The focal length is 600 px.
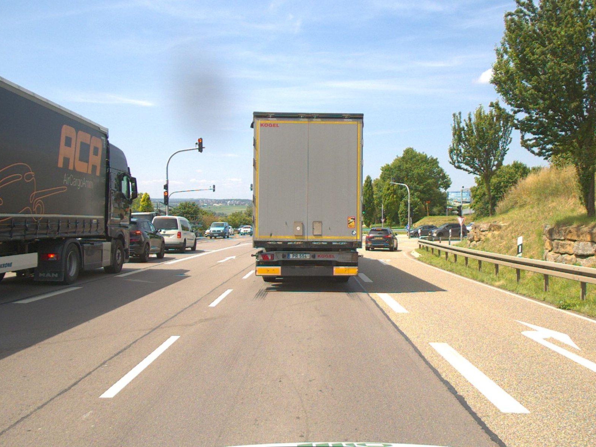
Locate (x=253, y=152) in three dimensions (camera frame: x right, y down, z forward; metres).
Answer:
(-1.01, -1.53, 13.69)

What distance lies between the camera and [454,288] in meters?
15.2

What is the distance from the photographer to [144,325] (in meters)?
9.08

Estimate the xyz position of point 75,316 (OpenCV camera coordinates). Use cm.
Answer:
(-363, 145, 995)

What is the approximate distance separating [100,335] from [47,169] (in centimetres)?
592

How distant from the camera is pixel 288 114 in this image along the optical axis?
1368 cm

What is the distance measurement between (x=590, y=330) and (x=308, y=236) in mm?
6377

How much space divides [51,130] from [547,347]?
10861mm

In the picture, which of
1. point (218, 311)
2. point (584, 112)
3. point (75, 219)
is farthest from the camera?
point (584, 112)

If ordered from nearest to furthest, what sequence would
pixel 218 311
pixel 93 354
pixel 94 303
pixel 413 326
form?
pixel 93 354 → pixel 413 326 → pixel 218 311 → pixel 94 303

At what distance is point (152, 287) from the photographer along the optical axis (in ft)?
47.5

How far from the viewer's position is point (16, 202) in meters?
11.6

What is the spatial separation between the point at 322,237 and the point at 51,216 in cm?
600

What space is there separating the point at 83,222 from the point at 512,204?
2349cm

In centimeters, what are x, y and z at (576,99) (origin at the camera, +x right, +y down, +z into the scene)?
(808, -343, 1721)

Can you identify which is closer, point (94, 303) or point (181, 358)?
point (181, 358)

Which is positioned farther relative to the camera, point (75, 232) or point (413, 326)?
point (75, 232)

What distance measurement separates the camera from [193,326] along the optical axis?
911cm

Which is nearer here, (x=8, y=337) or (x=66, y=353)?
(x=66, y=353)

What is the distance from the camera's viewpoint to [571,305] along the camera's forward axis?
11735mm

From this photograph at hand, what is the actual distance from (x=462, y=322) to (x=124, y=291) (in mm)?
7588

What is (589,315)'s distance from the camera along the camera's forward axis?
35.6 ft

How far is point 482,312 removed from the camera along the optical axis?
36.0ft
